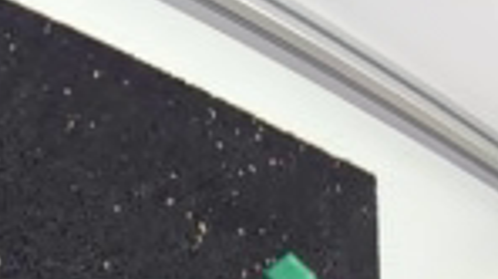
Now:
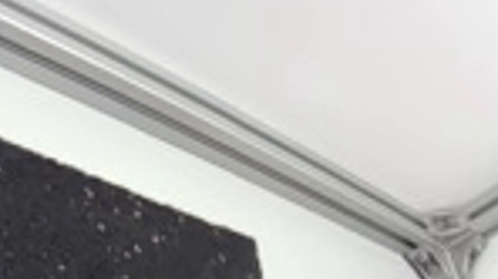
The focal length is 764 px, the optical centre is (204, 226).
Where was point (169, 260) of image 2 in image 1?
[282, 183]
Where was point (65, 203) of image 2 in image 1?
[186, 119]
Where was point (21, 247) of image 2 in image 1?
[137, 153]
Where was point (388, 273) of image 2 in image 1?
out of view
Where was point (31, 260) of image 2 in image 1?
[145, 166]
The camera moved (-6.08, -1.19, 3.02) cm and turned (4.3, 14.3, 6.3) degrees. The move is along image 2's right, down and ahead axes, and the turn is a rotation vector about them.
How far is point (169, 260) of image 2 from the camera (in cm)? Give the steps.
Match in image 1: (282, 183)
Lens distortion: small
Corrected for the turn = (282, 183) rotated by (-4.3, -14.3, -6.3) degrees = (88, 243)
Parallax in x = 88 − 169 = -81 px
Pixels from centre = 88 − 204 = -116 px
Depth = (focal length × move right − pixels from centre × move ahead) / parallax = (764 × (-6.08) − (-116) × 3.02) / (-81) = (-4645.12 − (-350.32)) / (-81) = -4294.8 / (-81) = 53.0 cm
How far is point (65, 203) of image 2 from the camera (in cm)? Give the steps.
Match in image 1: (186, 119)
Lens distortion: small
Corrected for the turn = (186, 119) rotated by (-4.3, -14.3, -6.3) degrees = (-18, 188)
Parallax in x = -18 − 65 = -83 px
Pixels from centre = -18 − 204 = -222 px
Depth = (focal length × move right − pixels from centre × move ahead) / parallax = (764 × (-6.08) − (-222) × 3.02) / (-83) = (-4645.12 − (-670.44)) / (-83) = -3974.68 / (-83) = 47.9 cm
